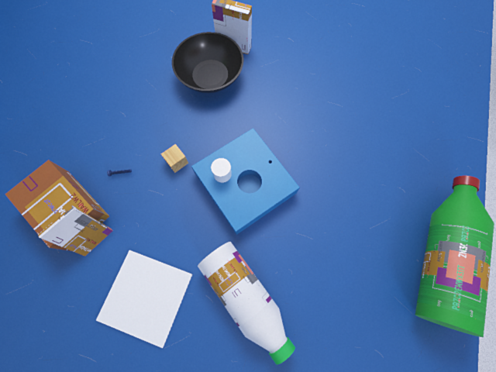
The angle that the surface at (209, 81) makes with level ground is 0°.
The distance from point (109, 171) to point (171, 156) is 101 mm.
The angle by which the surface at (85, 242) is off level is 72°.
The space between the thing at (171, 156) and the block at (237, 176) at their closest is 20 mm.
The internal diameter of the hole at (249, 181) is 36 mm.
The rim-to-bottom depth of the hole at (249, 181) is 21 mm.
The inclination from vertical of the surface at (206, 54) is 49°.
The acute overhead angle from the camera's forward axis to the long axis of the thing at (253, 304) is 37°.
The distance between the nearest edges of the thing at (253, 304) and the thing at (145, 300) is 21 mm.
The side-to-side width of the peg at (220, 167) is 26 mm.
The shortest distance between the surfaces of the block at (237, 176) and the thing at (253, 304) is 15 mm.
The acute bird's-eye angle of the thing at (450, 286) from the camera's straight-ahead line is 19°.
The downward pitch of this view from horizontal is 72°.
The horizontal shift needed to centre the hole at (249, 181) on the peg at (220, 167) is 40 mm.
